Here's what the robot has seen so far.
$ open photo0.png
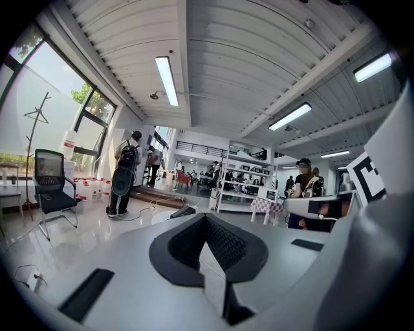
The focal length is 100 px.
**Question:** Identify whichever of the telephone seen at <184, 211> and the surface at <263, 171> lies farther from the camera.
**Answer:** The surface at <263, 171>.

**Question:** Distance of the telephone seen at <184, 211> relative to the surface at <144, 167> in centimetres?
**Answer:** 326 centimetres.

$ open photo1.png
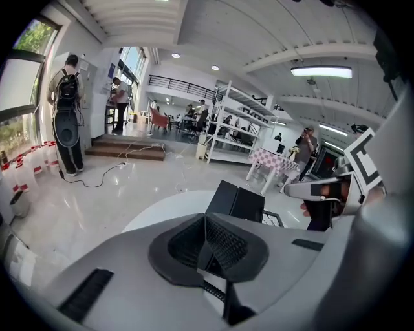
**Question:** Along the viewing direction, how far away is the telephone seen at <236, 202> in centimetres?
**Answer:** 20 centimetres.

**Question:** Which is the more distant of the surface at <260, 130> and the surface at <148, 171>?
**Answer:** The surface at <260, 130>.

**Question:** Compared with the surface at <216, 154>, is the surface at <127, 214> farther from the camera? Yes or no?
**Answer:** No.

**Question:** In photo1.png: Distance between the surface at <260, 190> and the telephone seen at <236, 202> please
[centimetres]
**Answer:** 202 centimetres.

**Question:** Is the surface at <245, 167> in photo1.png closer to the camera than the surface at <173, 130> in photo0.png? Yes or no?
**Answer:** Yes.

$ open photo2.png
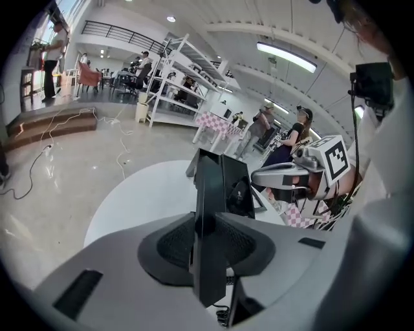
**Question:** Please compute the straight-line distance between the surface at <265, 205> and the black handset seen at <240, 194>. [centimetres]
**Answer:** 21 centimetres.

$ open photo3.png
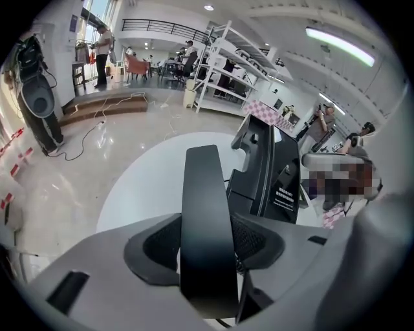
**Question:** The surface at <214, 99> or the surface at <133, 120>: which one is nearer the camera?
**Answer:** The surface at <133, 120>.

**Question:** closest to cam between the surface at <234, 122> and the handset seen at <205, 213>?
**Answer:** The handset seen at <205, 213>.

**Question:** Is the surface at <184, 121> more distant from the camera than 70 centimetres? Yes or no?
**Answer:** Yes.

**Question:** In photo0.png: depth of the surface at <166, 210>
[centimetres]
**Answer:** 231 centimetres.

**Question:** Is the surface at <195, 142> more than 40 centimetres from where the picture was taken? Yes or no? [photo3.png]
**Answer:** No.

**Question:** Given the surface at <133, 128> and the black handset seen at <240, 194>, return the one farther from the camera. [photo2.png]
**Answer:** The surface at <133, 128>.

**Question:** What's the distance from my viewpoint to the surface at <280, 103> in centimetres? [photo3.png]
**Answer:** 116 centimetres.

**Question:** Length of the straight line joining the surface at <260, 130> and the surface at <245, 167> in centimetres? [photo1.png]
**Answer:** 149 centimetres.

